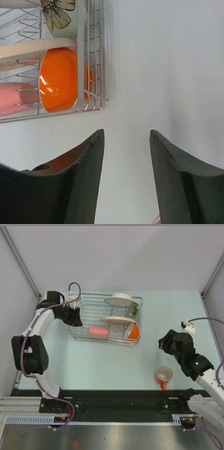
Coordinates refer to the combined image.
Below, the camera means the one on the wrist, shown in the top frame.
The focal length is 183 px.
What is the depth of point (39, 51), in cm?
22.7
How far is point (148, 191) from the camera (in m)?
0.303
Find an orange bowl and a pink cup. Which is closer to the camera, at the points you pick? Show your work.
Orange bowl: pixel (60, 79), depth ≈ 24.2 cm
Pink cup: pixel (5, 99), depth ≈ 36.7 cm
Comparison: 24.2 < 36.7
Closer: orange bowl
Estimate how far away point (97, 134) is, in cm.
12.7
